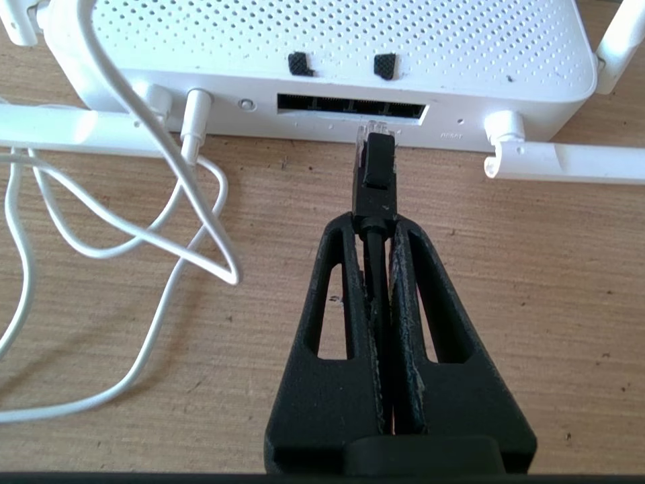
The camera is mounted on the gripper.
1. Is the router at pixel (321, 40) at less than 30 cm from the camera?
yep
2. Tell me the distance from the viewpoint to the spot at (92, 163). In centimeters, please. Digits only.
16.7
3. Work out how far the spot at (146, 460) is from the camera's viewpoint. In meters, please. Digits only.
0.128
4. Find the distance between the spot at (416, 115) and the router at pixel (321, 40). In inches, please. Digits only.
1.7
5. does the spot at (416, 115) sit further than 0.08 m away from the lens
yep
